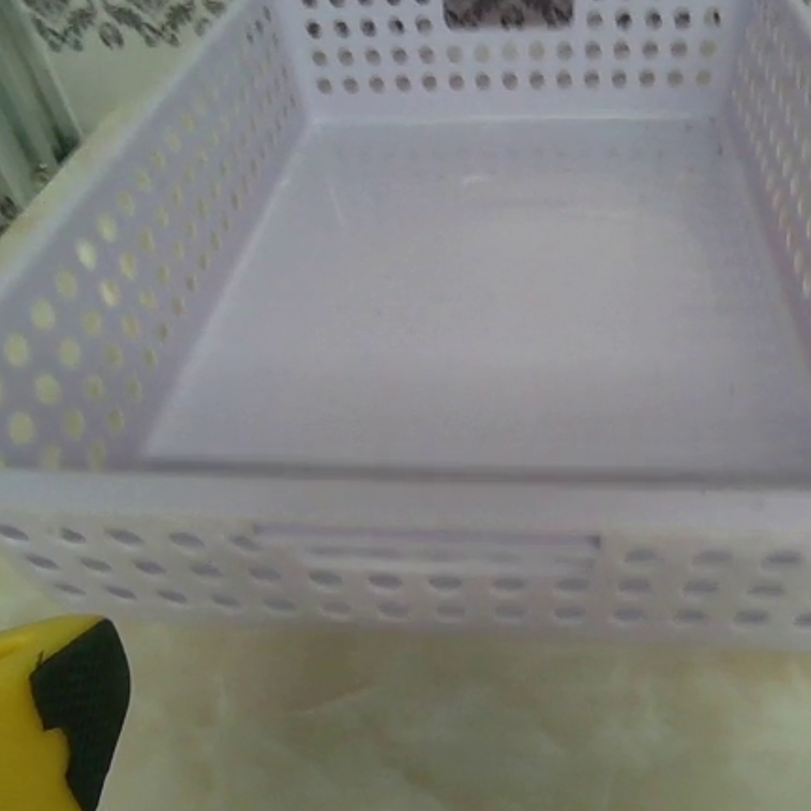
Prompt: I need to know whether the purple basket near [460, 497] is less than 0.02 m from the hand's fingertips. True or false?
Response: false

